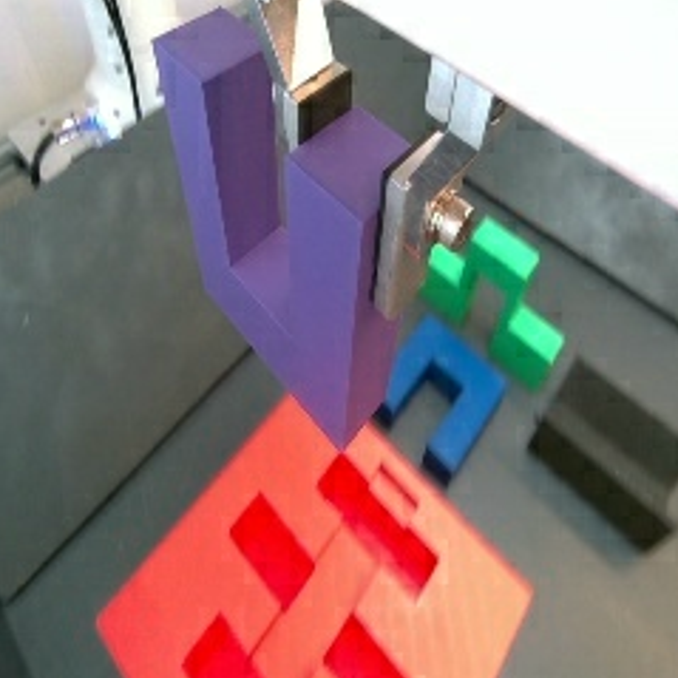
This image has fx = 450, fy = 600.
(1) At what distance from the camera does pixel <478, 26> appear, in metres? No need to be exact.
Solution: 0.07 metres
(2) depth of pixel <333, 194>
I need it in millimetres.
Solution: 128 millimetres
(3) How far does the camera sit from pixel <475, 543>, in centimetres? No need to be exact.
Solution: 35 centimetres
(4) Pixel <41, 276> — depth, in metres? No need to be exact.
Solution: 0.37 metres
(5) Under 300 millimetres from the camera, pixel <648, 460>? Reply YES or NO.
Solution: NO
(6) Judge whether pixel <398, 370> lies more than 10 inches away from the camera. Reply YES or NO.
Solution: YES
